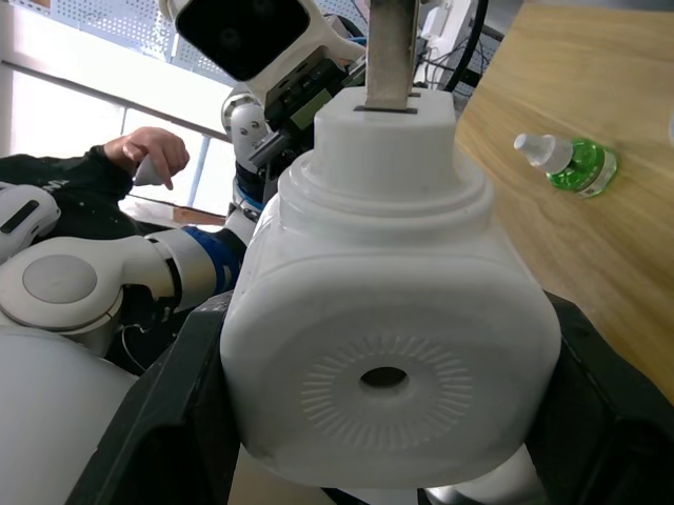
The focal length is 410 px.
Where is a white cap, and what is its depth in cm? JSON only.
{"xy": [549, 153], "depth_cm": 32.4}
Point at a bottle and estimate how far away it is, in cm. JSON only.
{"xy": [579, 165], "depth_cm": 33.4}
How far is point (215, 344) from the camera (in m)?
0.07
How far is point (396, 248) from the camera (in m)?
0.06
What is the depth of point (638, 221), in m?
0.31
